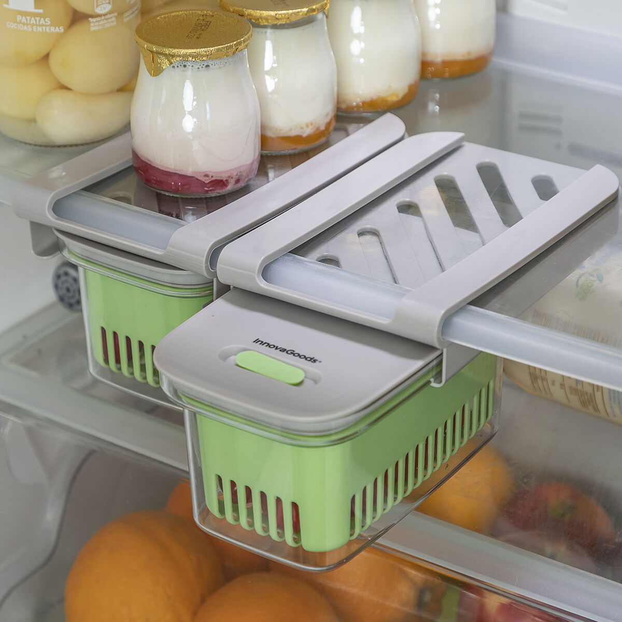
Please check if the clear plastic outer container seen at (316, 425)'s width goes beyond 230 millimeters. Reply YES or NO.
NO

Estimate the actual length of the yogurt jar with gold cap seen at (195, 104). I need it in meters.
About 0.103 meters

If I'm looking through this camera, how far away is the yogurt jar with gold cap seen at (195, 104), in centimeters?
About 74.8 centimeters

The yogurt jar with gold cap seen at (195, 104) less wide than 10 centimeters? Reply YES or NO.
YES

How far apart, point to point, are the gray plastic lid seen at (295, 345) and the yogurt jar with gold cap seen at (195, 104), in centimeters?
About 16.2 centimeters

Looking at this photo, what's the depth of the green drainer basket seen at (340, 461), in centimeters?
About 66.0 centimeters

